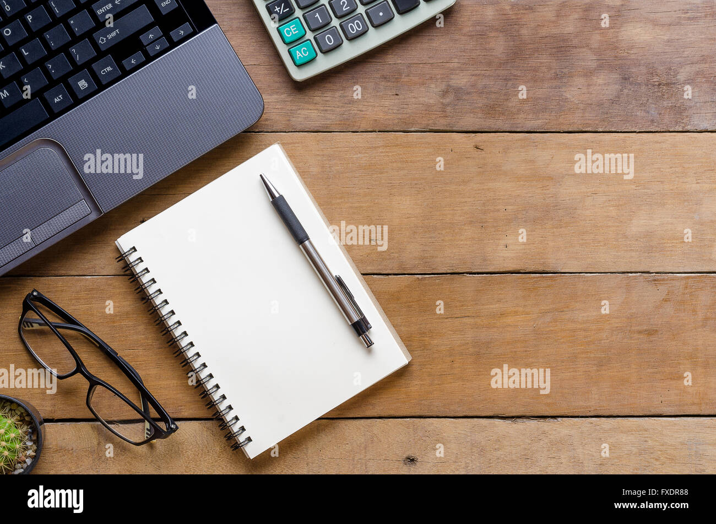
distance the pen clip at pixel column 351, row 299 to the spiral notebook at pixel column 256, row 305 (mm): 67
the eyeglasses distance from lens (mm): 498
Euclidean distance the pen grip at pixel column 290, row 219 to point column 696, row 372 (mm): 311
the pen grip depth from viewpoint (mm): 480
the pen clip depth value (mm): 482
